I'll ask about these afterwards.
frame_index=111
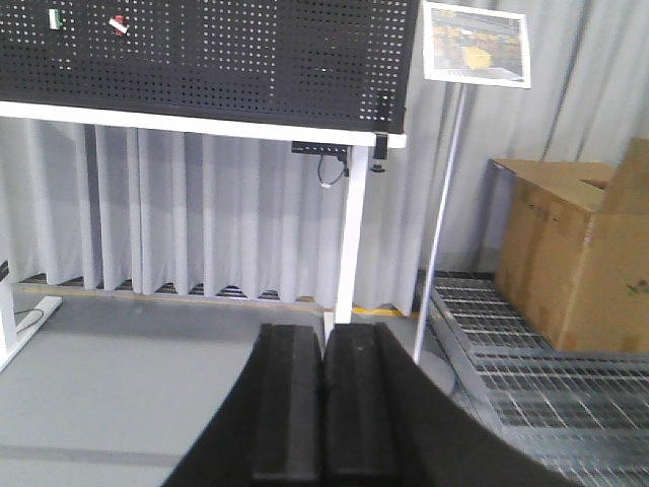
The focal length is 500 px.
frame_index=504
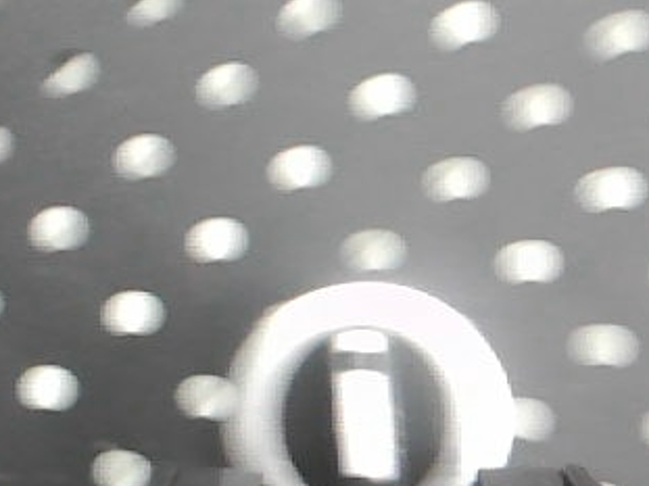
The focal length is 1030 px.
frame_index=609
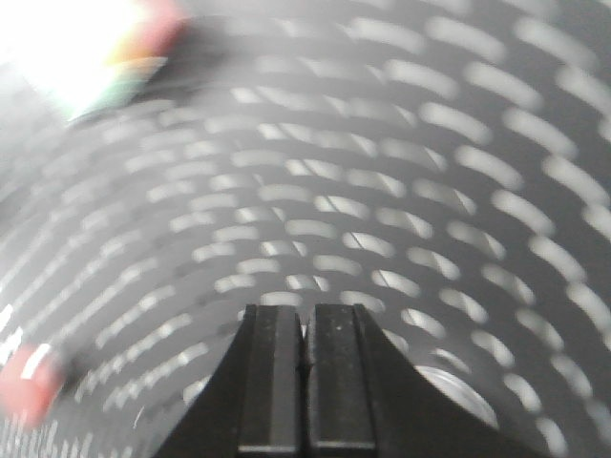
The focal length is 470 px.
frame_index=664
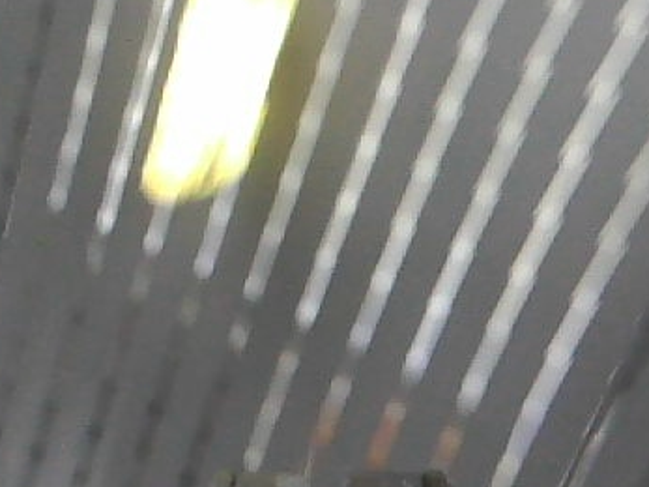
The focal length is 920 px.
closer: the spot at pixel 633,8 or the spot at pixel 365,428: The spot at pixel 633,8.
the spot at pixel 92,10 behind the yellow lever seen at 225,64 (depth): 0.05 m.
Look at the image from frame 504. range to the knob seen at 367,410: 0.14 m.
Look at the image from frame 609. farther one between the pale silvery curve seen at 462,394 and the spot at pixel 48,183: The spot at pixel 48,183.
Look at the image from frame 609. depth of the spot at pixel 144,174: 0.20 m.
